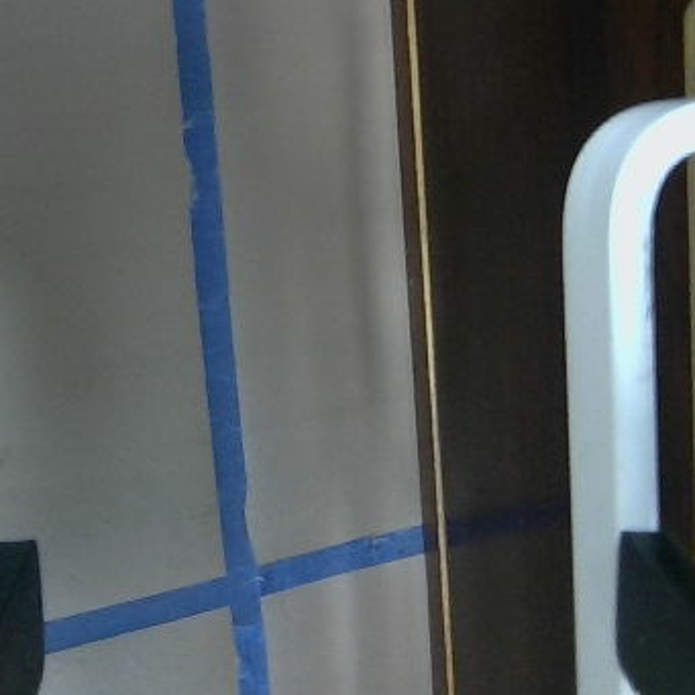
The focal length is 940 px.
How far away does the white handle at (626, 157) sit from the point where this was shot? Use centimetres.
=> 14.2
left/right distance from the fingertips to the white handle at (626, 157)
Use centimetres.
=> right by 4.4
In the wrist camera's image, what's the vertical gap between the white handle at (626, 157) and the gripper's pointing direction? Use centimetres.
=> up by 6.8
